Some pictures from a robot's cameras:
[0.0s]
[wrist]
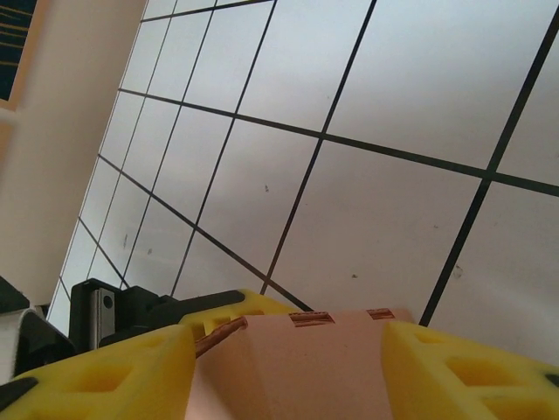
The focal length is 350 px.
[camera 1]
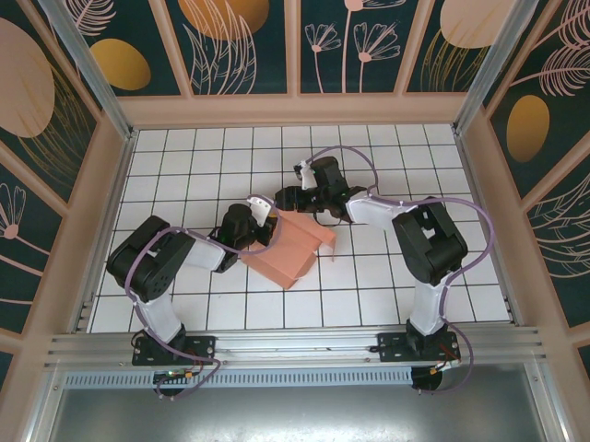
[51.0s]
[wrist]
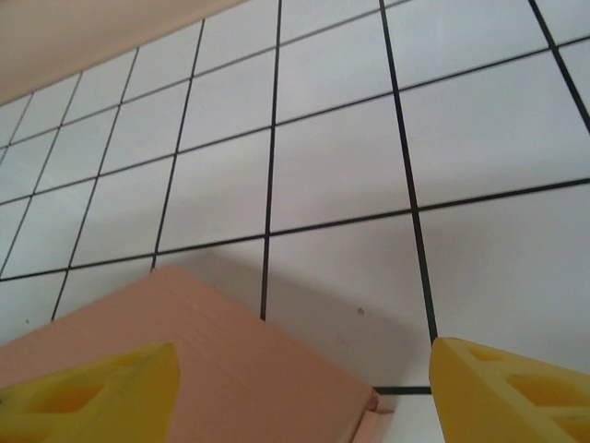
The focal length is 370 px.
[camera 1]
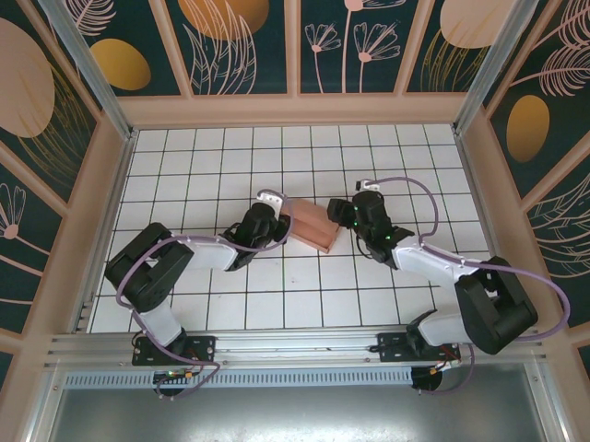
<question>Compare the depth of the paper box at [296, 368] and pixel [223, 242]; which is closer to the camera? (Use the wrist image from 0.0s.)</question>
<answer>the paper box at [296, 368]</answer>
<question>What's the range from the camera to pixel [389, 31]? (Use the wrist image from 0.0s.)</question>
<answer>198 millimetres</answer>
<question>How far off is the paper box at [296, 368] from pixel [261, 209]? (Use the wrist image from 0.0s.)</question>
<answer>156 millimetres</answer>
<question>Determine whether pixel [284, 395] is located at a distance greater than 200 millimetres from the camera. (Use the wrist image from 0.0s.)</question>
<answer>nope</answer>
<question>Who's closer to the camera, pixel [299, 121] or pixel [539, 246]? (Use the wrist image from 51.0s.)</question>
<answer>pixel [539, 246]</answer>
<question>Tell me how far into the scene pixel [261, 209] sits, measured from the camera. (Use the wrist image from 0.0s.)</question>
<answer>246 millimetres</answer>
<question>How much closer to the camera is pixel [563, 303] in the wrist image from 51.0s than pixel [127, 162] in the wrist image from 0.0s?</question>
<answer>255 millimetres</answer>
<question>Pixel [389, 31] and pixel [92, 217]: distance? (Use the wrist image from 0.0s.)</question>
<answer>445 millimetres</answer>
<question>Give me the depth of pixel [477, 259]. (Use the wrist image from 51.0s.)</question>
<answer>195 millimetres</answer>
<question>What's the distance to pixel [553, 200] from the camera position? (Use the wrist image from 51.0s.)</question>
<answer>193 millimetres</answer>
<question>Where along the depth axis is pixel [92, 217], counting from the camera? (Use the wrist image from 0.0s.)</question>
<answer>480 millimetres</answer>
